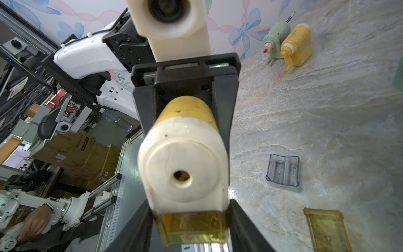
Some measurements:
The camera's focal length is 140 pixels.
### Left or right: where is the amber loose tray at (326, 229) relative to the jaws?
Right.

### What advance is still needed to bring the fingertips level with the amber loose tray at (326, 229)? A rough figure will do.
~8 cm.

